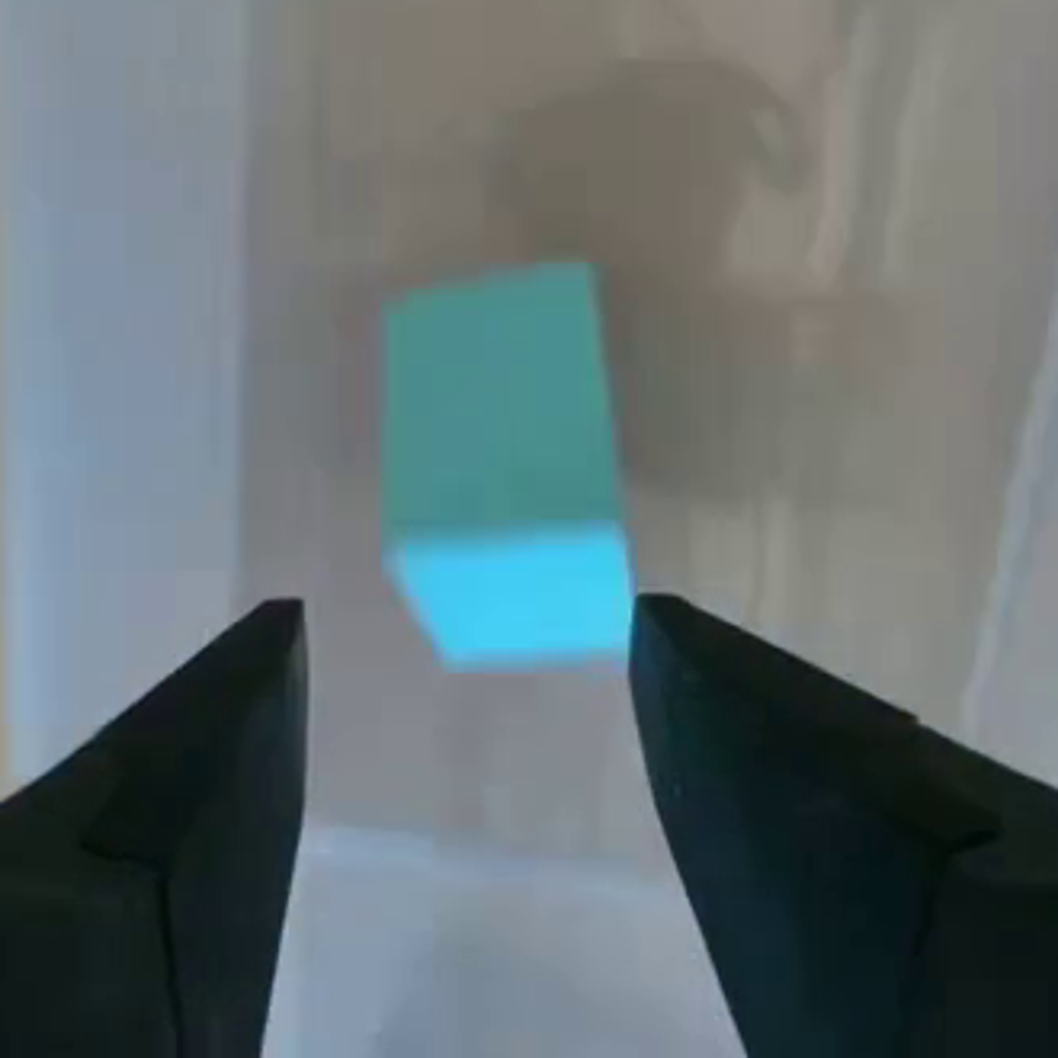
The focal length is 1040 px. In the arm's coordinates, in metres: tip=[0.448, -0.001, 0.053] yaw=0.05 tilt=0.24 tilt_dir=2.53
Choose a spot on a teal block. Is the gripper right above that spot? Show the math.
Teal block: at (501, 456)
Spot straight below the gripper: (496, 591)
Gap right in the image ~ 0.000 m
Gap up in the image ~ 0.016 m
Image right, in the arm's axes = (cos(yaw), sin(yaw)) = (cos(0.05), sin(0.05)) = (0.999, 0.050)
Image up, in the arm's axes = (-sin(yaw), cos(yaw)) = (-0.050, 0.999)
Move = gap right * image right + gap up * image up = 0.000 * (0.999, 0.050) + 0.016 * (-0.050, 0.999) = (-0.001, 0.016) m
Target = tip + move = (0.448, -0.001) + (-0.001, 0.016) = (0.447, 0.015) m
Length of the move = sqrt((-0.001)**2 + 0.016**2) = 0.016 m
Lined up (within 0.02 m)? 0.016 < 0.02, so yes
